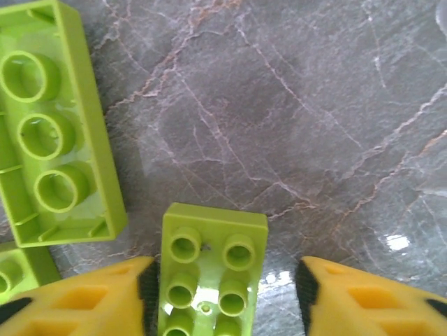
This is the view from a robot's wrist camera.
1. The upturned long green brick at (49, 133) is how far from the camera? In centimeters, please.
~7.8 centimeters
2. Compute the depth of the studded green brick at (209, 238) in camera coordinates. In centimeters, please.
~8.0 centimeters
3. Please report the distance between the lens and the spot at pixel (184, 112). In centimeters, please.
~8.3 centimeters
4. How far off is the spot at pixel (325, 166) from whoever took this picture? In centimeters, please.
~8.4 centimeters
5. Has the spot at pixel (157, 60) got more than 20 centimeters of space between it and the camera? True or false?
false
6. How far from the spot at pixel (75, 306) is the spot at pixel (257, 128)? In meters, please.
~0.069 meters
